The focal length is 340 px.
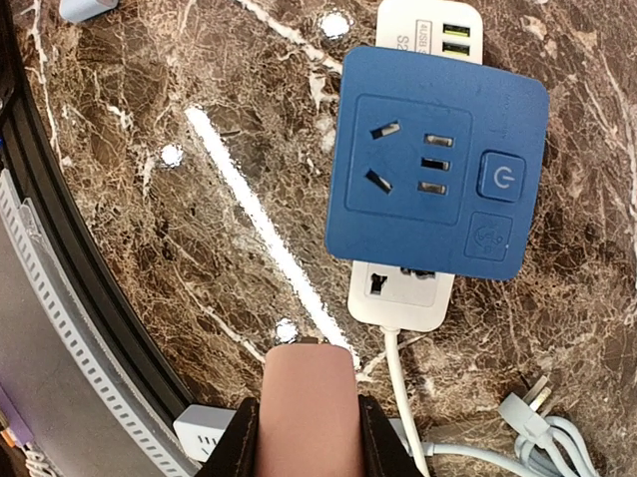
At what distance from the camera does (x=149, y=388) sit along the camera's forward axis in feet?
0.84

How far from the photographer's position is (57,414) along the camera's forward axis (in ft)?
1.03

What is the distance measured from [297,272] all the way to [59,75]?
259 millimetres

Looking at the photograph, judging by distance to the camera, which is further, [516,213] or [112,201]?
[112,201]

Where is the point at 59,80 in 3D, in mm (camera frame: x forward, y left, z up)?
(208, 216, 134)

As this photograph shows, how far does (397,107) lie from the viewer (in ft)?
0.27

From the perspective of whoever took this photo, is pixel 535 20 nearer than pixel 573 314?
Yes

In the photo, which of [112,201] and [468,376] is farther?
[112,201]

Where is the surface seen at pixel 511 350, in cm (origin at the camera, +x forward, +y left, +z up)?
(18.2, -12.0, -6.9)

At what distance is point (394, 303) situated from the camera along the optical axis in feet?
0.52

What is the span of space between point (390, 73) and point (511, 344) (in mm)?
178

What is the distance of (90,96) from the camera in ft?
0.67

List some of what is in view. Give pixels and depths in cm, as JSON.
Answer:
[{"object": "blue plug", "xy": [438, 179], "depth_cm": 8.6}, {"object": "white power strip", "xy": [402, 290], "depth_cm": 15.7}]

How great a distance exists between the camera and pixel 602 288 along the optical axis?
0.16 metres

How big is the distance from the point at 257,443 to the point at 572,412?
24.0cm

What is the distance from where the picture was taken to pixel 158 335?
236 mm

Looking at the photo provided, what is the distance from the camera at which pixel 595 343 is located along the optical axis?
0.550 ft

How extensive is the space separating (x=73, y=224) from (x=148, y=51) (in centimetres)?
15.2
